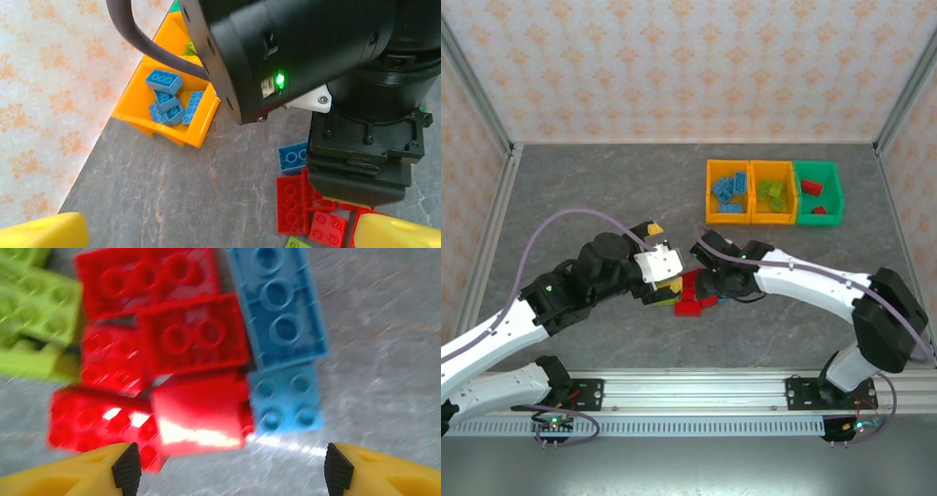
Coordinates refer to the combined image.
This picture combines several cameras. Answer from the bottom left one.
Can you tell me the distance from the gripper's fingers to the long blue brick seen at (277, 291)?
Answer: 7.3 centimeters
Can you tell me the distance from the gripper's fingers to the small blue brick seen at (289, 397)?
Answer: 5.3 centimeters
